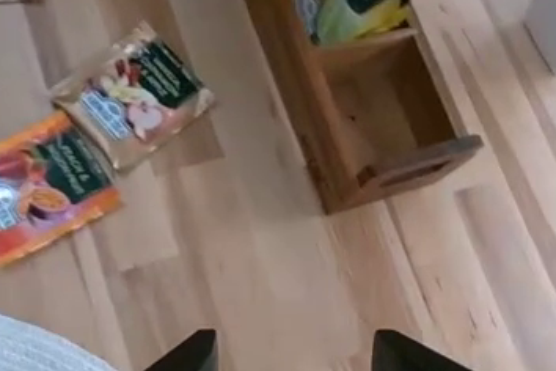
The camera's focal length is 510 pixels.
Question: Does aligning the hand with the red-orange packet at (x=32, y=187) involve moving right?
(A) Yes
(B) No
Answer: B

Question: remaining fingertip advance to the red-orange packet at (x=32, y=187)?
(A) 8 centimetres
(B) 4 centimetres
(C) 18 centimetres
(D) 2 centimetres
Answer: C

